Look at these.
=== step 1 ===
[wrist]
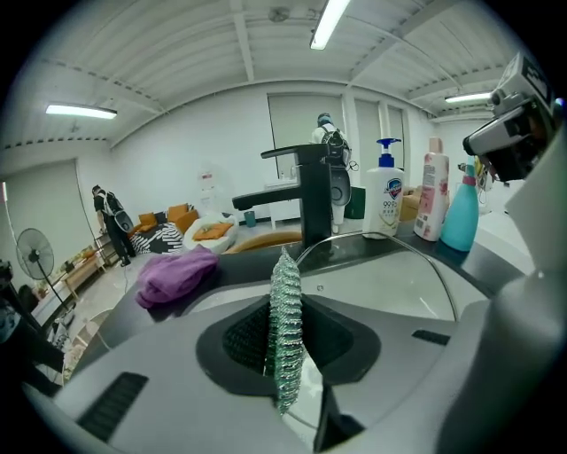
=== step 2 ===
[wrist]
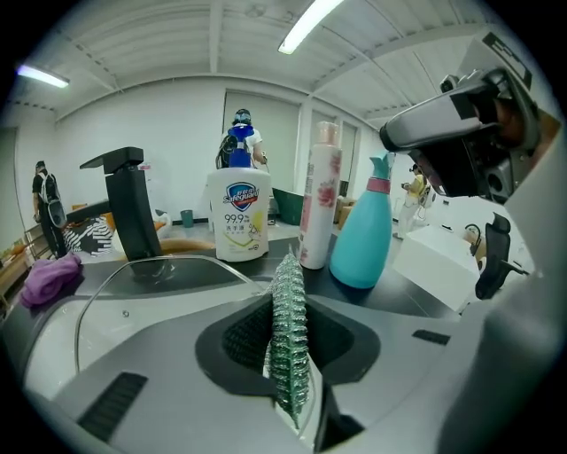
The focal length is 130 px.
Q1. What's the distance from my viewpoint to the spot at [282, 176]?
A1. 2.86 metres

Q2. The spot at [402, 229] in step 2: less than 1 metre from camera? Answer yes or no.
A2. No

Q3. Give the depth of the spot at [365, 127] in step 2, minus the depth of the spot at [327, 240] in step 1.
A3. 2.69 metres

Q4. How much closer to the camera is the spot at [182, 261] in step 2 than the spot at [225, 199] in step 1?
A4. 2.26 metres

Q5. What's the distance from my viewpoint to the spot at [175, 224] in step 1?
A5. 1.97 metres

